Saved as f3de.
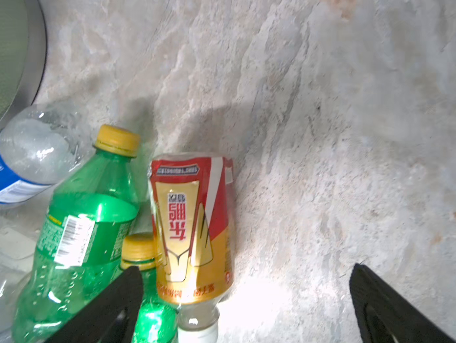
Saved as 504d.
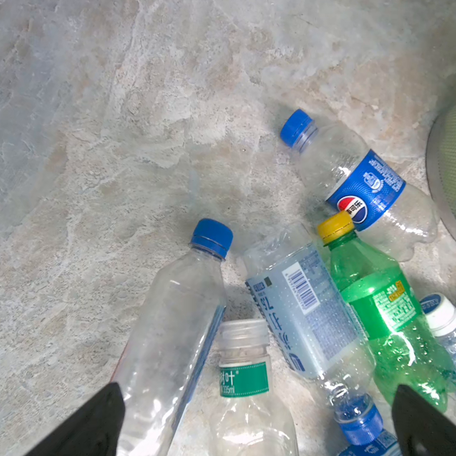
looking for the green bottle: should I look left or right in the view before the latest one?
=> Left
